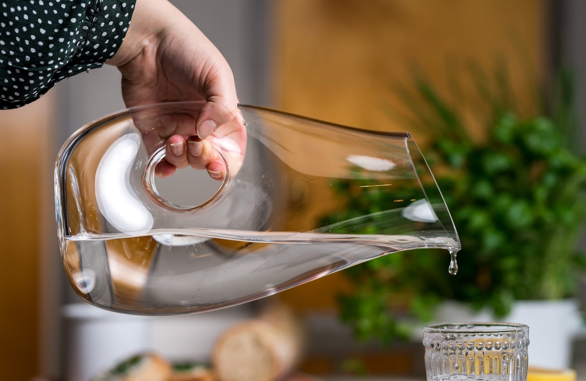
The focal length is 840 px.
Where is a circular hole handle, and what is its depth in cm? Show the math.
Location: (160, 198)
Opposite edges: (142, 179), (223, 188)
Apparent size = √((223 - 142)² + (188 - 179)²) = 81 px
Actual size ≈ 6.2 cm
Depth = focal length × actual size / apparent size = 840 × 6.2 / 81 = 64.3 cm
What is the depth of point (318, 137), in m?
0.639
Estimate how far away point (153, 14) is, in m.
0.682
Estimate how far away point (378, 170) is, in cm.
61.0
